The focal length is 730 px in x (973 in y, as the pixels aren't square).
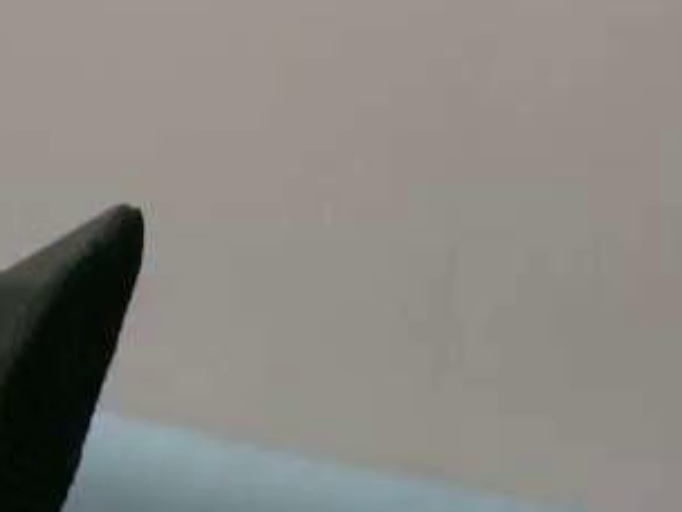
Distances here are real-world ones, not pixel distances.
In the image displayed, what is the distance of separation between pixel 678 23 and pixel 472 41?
0.738 feet

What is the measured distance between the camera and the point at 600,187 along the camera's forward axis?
2.399 ft

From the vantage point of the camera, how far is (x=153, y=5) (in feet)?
2.279

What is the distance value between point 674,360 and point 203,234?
48.1 centimetres

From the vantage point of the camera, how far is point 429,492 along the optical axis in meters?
0.640

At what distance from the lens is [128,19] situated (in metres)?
0.692

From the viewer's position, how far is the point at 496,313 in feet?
2.363

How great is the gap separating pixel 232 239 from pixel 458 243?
0.221m

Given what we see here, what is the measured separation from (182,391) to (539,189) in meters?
0.380

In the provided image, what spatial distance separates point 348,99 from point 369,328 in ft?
0.553

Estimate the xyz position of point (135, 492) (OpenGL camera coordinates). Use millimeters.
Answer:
(-167, -145, -602)

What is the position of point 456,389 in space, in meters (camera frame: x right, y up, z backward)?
(0.114, -0.098, -0.714)

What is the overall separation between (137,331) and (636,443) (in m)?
0.498

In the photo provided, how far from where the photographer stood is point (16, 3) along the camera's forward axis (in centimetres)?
68.3

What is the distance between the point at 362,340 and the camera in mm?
708

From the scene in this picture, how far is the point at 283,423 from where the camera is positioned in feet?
2.298

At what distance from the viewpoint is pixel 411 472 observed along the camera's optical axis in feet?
2.319

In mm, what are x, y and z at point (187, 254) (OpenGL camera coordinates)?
(-145, 1, -697)
